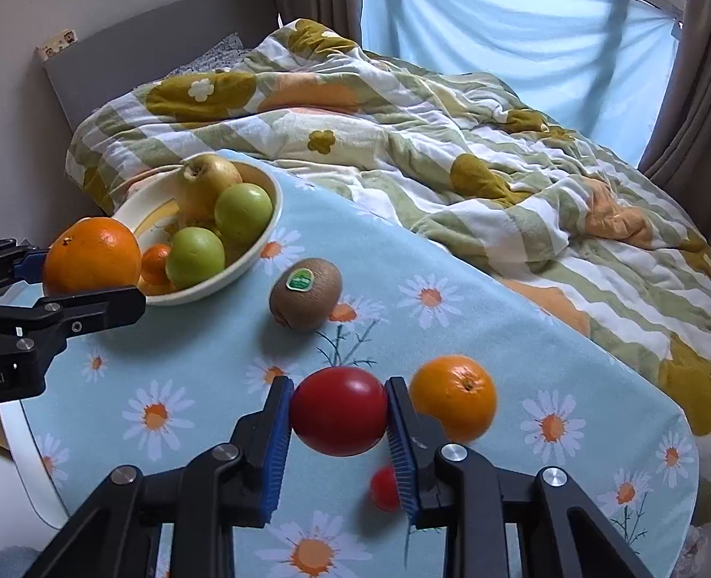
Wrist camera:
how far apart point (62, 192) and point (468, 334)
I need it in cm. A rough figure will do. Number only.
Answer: 145
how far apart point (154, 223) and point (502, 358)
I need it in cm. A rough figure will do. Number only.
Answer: 37
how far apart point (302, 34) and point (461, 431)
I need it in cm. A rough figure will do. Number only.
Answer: 119
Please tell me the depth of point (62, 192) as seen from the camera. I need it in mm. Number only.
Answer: 925
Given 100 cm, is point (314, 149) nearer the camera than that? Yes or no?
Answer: Yes
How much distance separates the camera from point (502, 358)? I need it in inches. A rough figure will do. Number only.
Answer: 10
